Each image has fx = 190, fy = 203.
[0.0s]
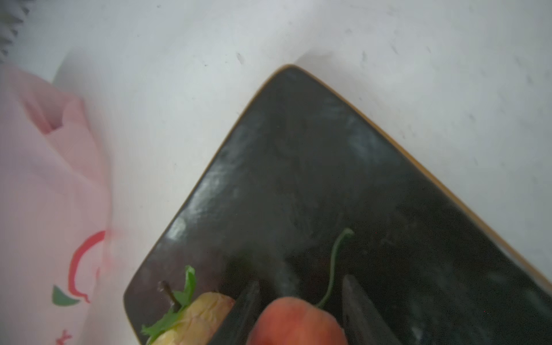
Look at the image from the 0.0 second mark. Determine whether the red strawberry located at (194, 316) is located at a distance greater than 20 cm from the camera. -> No.
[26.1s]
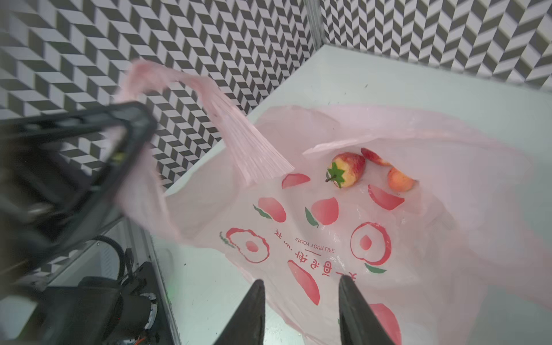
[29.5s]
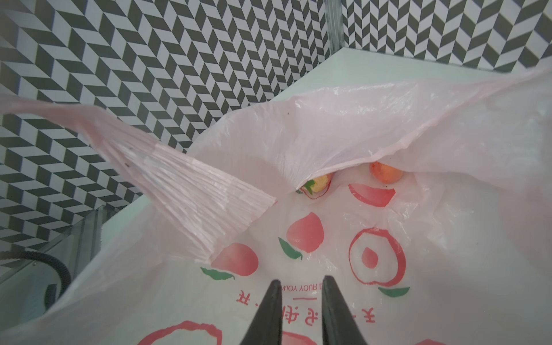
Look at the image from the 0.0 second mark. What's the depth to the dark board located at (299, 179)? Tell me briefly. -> I'd estimate 10.2 cm.
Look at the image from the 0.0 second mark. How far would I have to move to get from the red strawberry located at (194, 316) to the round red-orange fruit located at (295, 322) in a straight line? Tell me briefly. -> Roughly 5.2 cm in a straight line.
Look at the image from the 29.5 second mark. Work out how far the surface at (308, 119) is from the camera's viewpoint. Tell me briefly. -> Looks like 20.2 cm.
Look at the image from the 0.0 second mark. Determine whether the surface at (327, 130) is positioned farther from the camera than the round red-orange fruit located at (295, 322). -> Yes.
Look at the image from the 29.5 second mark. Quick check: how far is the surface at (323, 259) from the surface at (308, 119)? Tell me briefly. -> Around 14.8 cm, point to point.
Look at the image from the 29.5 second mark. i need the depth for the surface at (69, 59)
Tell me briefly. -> I'd say 30.5 cm.
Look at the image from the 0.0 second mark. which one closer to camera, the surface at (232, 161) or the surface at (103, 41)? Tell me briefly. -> The closer one is the surface at (232, 161).
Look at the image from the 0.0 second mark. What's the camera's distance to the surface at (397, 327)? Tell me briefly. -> About 8.4 cm.
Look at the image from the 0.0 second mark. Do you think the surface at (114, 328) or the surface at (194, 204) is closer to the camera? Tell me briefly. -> Should be the surface at (194, 204).
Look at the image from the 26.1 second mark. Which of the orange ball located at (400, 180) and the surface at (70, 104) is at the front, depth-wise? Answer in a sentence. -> The orange ball located at (400, 180) is closer to the camera.
